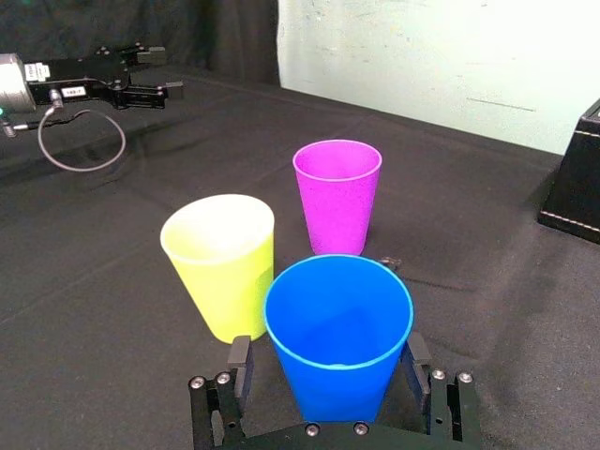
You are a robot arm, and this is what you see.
The scene depth at pixel (261, 227) is 221mm.
Depth-wise, pixel (99, 363) exceeds pixel (193, 275) by 44mm.
In this photo, of pixel (519, 215) and pixel (255, 20), the one closer to the camera is pixel (519, 215).
From where the picture was taken, pixel (262, 76) is about 926mm away.
The direct distance between pixel (193, 275) and pixel (99, 363) works out to 106mm.
